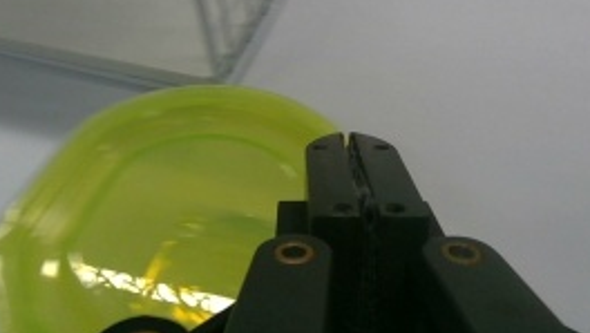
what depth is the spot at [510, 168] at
~0.221 m
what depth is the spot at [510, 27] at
~0.274 m
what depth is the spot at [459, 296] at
~0.062 m
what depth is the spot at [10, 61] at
~0.283 m
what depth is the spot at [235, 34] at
~0.264 m
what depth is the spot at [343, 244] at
~0.079 m
